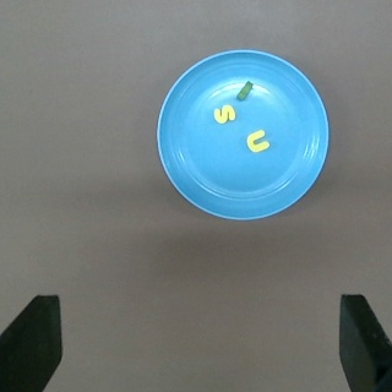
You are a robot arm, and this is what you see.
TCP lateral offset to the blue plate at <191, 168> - 38 millimetres left
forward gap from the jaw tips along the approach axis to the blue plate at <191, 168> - 400 millimetres
